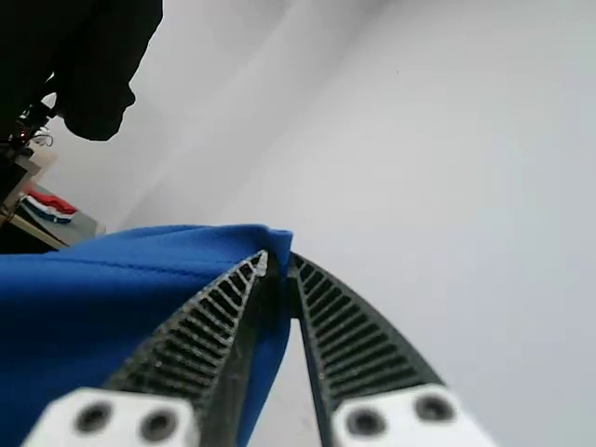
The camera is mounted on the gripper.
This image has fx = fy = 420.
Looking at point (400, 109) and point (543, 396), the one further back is point (400, 109).
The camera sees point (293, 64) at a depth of 201 centimeters.
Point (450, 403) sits 8 centimeters from the camera.
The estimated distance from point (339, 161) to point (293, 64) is 91 centimeters.
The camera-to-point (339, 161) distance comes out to 131 centimeters.
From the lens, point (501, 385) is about 63 centimeters away.
